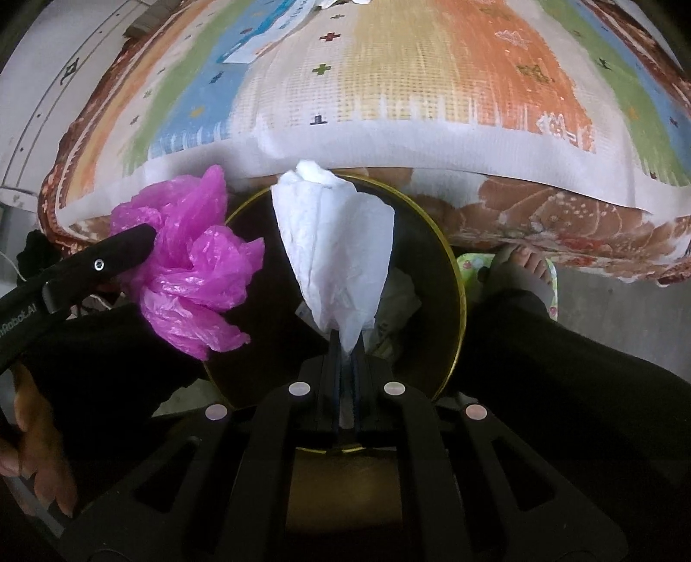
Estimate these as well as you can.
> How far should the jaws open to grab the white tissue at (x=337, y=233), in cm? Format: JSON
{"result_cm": 5.6}
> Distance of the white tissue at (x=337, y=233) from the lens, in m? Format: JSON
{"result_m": 0.133}
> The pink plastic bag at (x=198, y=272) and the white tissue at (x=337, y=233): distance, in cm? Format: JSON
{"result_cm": 7.0}
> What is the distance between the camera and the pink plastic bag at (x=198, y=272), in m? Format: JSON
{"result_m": 0.107}
